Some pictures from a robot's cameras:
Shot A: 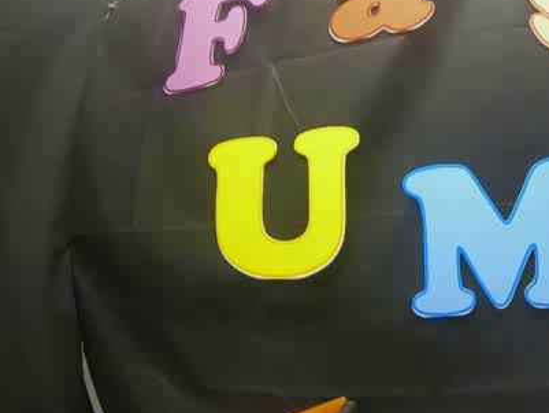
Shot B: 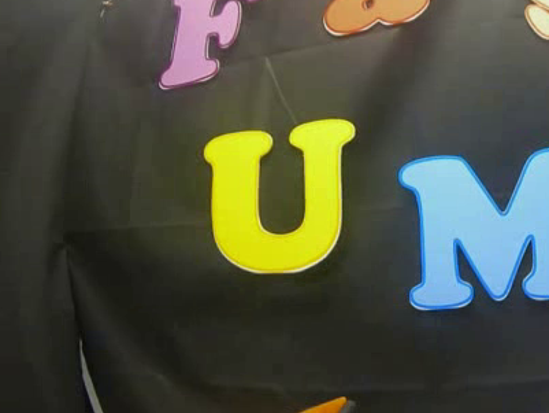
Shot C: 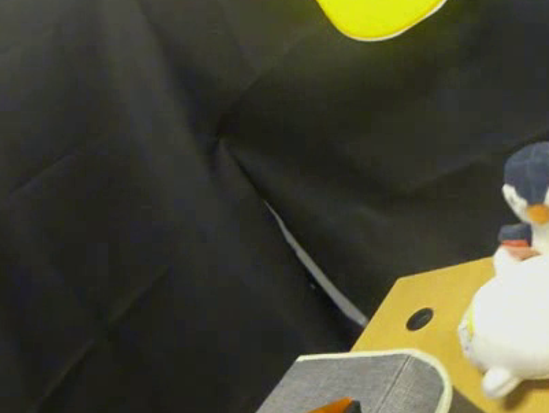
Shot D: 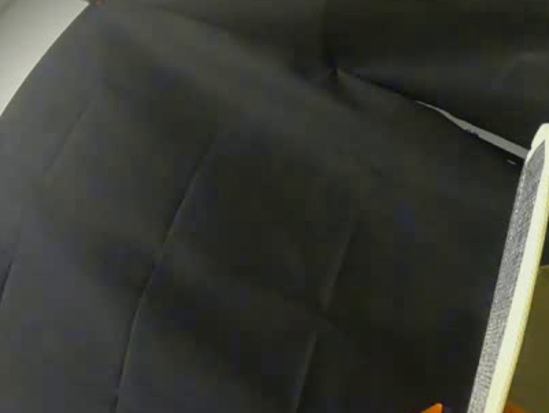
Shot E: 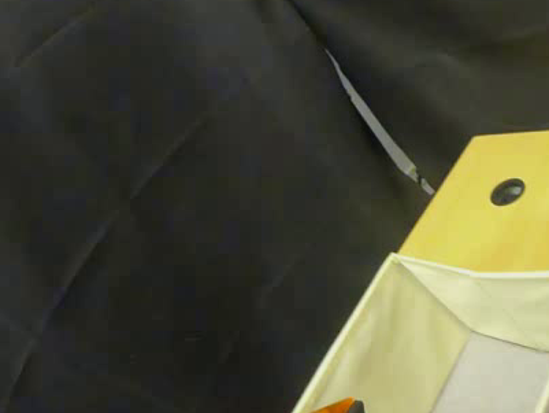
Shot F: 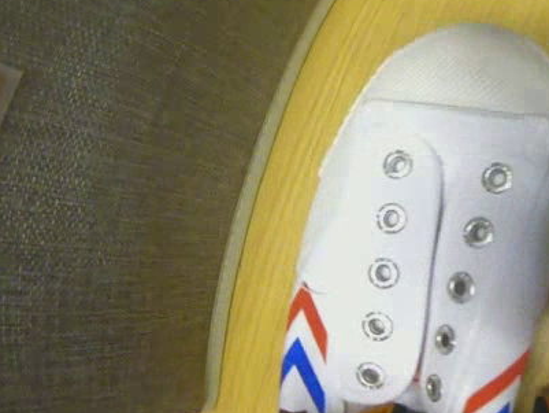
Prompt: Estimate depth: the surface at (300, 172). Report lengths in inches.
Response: 8.9

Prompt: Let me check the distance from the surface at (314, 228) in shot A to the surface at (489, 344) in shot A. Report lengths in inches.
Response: 16.2

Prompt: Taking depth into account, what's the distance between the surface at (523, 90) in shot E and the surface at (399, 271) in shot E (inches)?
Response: 20.2

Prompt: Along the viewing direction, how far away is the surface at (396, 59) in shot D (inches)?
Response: 35.0

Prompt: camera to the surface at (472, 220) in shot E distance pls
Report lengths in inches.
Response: 24.4

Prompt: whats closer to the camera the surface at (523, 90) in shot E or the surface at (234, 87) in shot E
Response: surface at (523, 90) in shot E

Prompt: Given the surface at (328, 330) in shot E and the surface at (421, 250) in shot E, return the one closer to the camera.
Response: surface at (421, 250) in shot E

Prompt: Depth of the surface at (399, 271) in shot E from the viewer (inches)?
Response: 15.0

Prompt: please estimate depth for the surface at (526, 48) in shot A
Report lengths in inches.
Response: 29.1

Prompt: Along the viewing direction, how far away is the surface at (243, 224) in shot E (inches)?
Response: 39.5

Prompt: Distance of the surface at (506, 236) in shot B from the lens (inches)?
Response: 27.4

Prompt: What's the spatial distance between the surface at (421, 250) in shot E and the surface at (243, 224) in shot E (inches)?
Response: 18.0

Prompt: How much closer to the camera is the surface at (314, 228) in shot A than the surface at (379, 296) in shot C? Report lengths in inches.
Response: 10.6

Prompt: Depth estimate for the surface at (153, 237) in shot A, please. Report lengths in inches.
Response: 42.0

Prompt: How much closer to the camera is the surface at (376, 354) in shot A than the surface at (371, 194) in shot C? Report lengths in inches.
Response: 6.2

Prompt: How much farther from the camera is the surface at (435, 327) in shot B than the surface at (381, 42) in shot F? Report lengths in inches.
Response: 20.6

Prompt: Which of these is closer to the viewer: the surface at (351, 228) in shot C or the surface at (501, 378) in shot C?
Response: surface at (501, 378) in shot C

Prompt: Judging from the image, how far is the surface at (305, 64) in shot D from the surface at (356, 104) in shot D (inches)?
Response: 6.9

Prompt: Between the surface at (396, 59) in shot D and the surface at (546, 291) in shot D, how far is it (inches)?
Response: 29.0

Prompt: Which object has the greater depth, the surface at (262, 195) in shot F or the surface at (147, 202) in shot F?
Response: surface at (262, 195) in shot F

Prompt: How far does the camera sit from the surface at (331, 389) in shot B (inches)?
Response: 32.3

